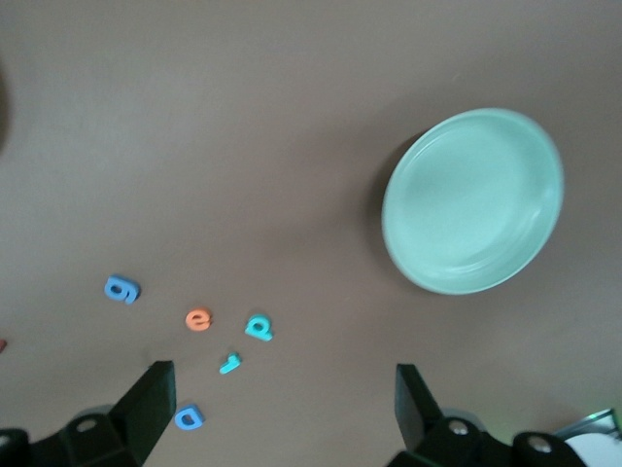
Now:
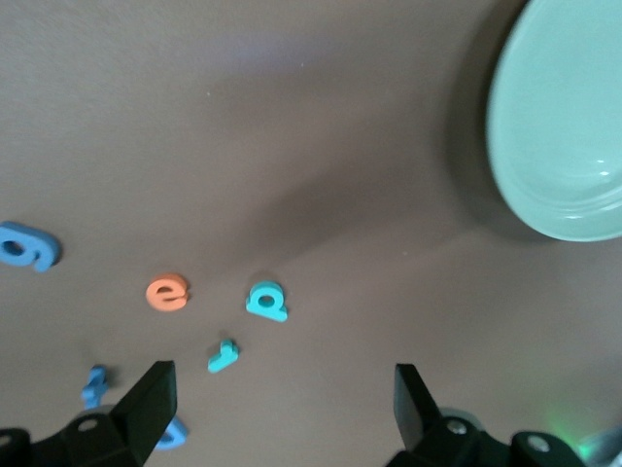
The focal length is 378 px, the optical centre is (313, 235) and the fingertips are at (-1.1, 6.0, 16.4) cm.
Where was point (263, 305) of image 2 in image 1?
[256, 330]
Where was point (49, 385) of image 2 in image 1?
[120, 378]
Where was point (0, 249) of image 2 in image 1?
[109, 290]
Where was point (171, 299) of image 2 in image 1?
[200, 323]
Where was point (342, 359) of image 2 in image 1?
[310, 370]
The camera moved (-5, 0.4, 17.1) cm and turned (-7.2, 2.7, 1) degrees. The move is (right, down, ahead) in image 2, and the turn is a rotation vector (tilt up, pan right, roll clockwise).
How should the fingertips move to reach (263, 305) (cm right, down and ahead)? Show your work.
Match in image 1: (256, 330)
Lens distortion: small
Corrected for the turn = (256, 330) rotated by (7.2, -2.7, -1) degrees = (240, 282)
Parallax in x = 240 - 263 = -23 px
Pixels from centre = 240 - 313 = -73 px
Depth = (focal length × move right - pixels from centre × move ahead) / parallax = (378 × (-5) - (-73) × 17.1) / (-23) = (-1890 - (-1248.3)) / (-23) = -641.7 / (-23) = 27.9 cm
Right of the camera = (x - centre x) × depth / focal length = (263 - 313) × 27.9 / 378 = -3.7 cm
Down from the camera = (y - centre y) × depth / focal length = (305 - 235) × 27.9 / 378 = 5.2 cm
Offset = (right, down, depth) - fingertips = (-3.7, 5.2, 27.9) - (-1.1, 6.0, 16.4) = (-2.6, -0.8, 11.5) cm
Between the fingers? no
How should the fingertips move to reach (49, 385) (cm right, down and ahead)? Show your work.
Match in image 1: (120, 378)
Lens distortion: small
Corrected for the turn = (120, 378) rotated by (7.2, -2.7, -1) degrees = (107, 332)
Parallax in x = 107 - 49 = 58 px
Pixels from centre = 107 - 313 = -206 px
Depth = (focal length × move right - pixels from centre × move ahead) / parallax = (378 × (-5) - (-206) × 17.1) / 58 = (-1890 - (-3522.6)) / 58 = 1632.6 / 58 = 28.1 cm
Right of the camera ≈ -19.9 cm
Down from the camera ≈ 11.4 cm
Offset = (right, down, depth) - fingertips = (-19.9, 11.4, 28.1) - (-1.1, 6.0, 16.4) = (-18.8, 5.4, 11.7) cm
Between the fingers? no
